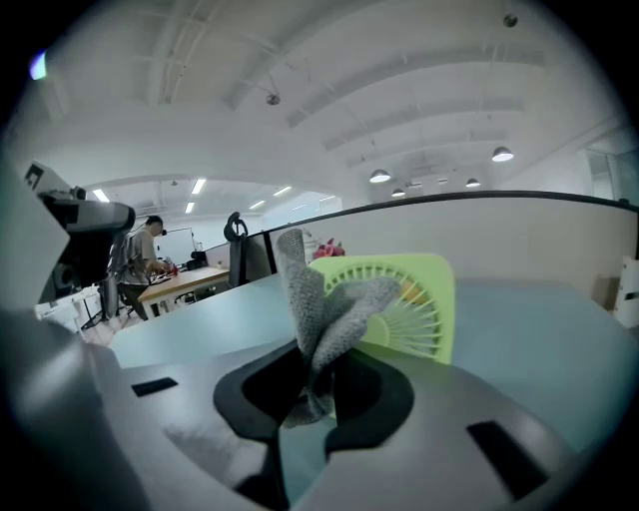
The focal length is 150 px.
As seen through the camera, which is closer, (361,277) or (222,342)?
(361,277)

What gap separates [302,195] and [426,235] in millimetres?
6057

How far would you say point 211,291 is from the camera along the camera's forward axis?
3.336 feet

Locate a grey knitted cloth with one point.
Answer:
(305, 288)

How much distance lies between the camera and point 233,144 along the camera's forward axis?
2.153m

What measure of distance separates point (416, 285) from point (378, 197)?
668.1 centimetres

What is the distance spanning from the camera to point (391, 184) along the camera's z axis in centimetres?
524.1

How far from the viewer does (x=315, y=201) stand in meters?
5.509

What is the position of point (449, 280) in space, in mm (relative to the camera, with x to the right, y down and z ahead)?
(96, 15, 91)

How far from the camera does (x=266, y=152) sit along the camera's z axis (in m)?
2.704

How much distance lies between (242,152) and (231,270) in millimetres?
2656

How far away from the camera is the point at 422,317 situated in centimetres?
10.9

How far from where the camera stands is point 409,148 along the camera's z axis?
357.3 cm

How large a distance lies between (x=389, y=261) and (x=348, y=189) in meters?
5.708

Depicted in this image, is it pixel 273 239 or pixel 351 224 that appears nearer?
pixel 351 224

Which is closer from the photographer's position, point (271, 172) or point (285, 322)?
point (285, 322)

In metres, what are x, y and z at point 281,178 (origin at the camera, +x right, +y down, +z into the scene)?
(-0.875, -1.863, 3.095)

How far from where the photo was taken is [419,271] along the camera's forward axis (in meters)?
0.104
